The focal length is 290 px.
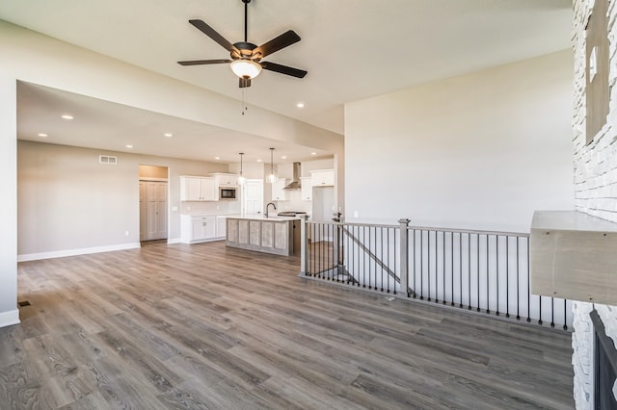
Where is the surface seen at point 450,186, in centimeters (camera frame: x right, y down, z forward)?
(213, -28, 429)

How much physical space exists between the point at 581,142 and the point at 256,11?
9.43 feet

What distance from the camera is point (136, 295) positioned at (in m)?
4.26

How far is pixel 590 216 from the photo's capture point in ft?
4.33

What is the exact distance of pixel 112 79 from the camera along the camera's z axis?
3.99 meters

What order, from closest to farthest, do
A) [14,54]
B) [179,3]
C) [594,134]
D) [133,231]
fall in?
1. [594,134]
2. [179,3]
3. [14,54]
4. [133,231]

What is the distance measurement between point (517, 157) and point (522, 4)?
182cm

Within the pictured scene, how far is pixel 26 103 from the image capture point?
13.4ft

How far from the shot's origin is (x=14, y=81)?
10.6 feet

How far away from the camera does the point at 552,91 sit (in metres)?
3.56

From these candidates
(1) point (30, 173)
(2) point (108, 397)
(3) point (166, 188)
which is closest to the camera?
(2) point (108, 397)

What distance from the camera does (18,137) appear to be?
6234mm

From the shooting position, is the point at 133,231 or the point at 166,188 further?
the point at 166,188

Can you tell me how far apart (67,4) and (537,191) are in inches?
221

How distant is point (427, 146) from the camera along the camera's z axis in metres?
4.48

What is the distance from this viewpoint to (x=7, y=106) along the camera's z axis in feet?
10.5

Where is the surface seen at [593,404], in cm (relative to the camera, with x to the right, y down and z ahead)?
(150, 105, 151)

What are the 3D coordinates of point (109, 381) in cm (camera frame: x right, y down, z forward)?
(-159, 142, 230)

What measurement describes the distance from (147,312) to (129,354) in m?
1.04

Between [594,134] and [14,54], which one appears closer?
[594,134]

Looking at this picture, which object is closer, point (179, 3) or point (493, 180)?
point (179, 3)

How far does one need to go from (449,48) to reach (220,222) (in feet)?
28.0

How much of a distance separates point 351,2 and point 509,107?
2.61 m
